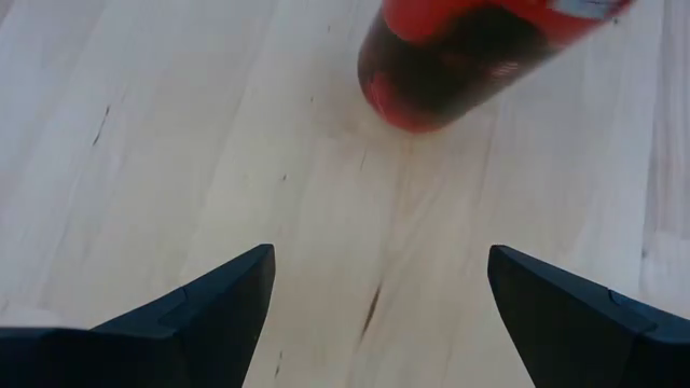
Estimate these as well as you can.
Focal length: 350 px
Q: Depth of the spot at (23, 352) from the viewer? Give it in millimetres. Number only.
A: 36
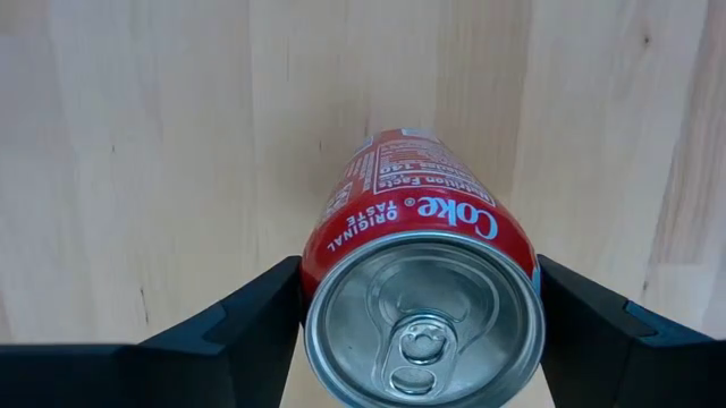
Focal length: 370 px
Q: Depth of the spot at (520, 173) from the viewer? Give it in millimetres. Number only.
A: 204
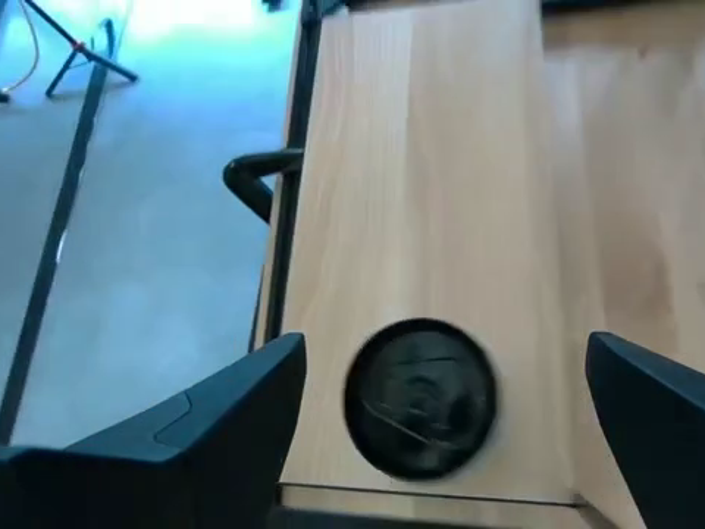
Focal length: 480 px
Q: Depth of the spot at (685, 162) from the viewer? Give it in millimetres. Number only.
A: 353
